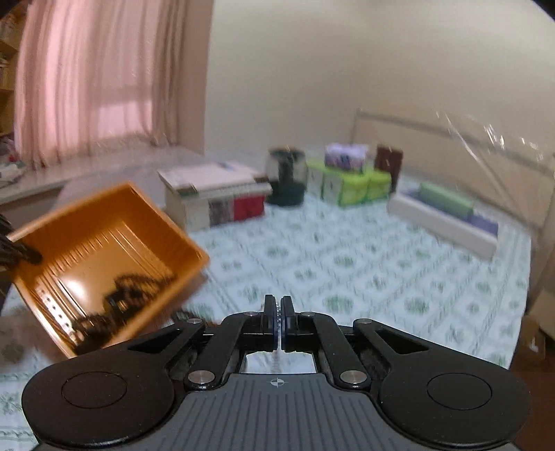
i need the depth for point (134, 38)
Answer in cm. 130.4 cm
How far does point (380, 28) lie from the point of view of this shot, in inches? 56.4 in
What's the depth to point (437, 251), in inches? 22.0 in
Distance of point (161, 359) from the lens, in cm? 6.1 cm
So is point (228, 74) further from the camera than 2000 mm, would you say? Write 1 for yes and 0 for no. 0
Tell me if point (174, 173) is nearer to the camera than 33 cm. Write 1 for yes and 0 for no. 0
